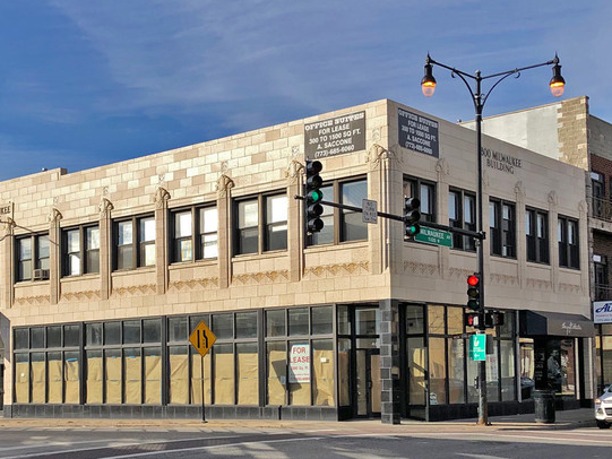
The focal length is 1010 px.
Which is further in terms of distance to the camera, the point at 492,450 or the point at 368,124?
the point at 368,124

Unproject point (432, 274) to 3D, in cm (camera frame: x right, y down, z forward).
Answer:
(381, 134, 3040)

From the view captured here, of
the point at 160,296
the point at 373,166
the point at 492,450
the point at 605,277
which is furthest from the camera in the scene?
the point at 605,277

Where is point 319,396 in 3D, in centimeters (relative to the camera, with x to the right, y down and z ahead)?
(40, 496, 2995)

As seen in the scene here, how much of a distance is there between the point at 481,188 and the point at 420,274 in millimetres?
3090

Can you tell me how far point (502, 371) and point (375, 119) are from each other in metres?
9.91

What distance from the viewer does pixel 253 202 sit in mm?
32334

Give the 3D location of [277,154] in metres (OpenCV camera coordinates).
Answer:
(-0.89, -2.36, 31.44)

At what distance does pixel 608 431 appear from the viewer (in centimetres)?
2549

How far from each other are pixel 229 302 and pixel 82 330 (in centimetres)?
772

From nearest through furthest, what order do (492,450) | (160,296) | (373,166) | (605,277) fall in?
(492,450) < (373,166) < (160,296) < (605,277)

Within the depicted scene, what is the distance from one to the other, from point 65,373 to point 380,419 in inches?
553

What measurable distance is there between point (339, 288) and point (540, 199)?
9.98m

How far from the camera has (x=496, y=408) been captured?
107 feet

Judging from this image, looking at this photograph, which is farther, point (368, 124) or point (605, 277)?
point (605, 277)

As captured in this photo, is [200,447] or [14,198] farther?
[14,198]

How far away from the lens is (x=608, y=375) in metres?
40.1

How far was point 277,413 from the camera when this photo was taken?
30.8m

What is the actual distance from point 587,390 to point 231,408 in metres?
14.3

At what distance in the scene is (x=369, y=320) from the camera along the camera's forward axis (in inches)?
1193

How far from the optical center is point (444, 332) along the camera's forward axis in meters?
31.0

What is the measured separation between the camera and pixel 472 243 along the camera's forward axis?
106ft

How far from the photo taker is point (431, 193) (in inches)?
1215
